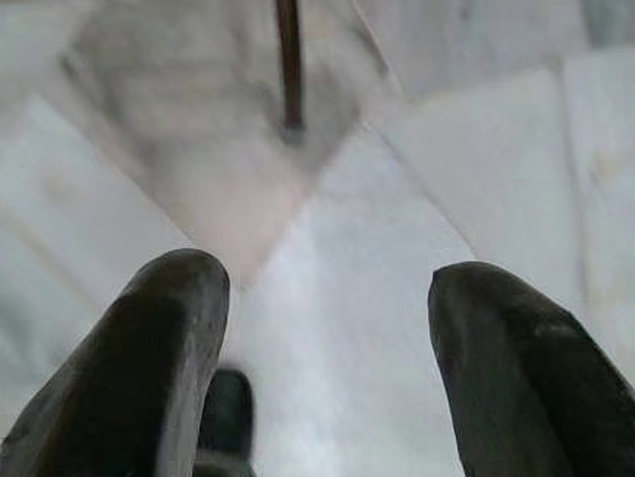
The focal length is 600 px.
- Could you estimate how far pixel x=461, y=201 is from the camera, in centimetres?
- ~67.3 centimetres
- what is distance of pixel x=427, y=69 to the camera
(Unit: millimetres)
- ~678 millimetres
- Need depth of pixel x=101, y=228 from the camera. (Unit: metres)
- ~0.636 metres
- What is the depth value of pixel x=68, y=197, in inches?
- ~25.0 inches
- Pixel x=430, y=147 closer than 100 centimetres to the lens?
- yes
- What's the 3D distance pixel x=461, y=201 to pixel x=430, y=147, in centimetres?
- ~7.0 centimetres
